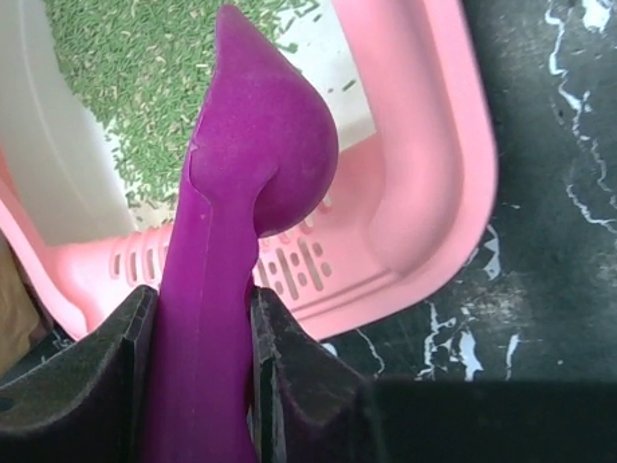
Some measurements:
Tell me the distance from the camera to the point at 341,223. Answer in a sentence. It's roughly 260mm from the lens.
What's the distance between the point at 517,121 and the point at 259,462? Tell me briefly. Looks like 256mm.
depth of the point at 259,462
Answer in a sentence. The point at 259,462 sits about 104mm away.
